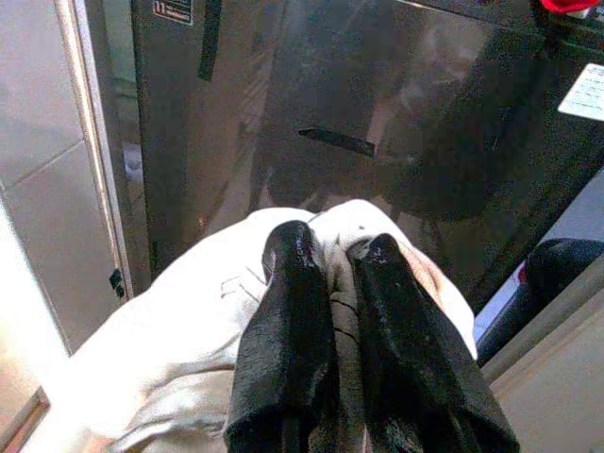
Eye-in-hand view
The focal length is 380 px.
distance from camera to the spot at [6, 68] (inches)? A rough figure will do. Return JSON.
Answer:
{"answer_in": 13}
what is distance of the spot at [560, 175] to the camera
Answer in inches. A rough figure will do. Return JSON.
Answer:
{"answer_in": 16}
checking depth order, the spot at [348, 331] or the spot at [423, 109] nearer the camera? Return JSON.
Answer:
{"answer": "spot at [348, 331]"}
How far apart, point to point, are the spot at [6, 68] and the spot at [423, 109] (inches)? A rough figure will do. Return JSON.
Answer:
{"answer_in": 15}
What's the z-distance of the spot at [296, 138] from the camera (inches)? A rough figure will do. Return JSON.
Answer:
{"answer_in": 17}
In this picture, how far from the camera is the spot at [126, 257] (inches)? A rough figure will do. Return JSON.
Answer:
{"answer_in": 24}
distance camera the spot at [152, 138]
Answer in inches. A rough figure will do. Return JSON.
Answer:
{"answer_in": 18}
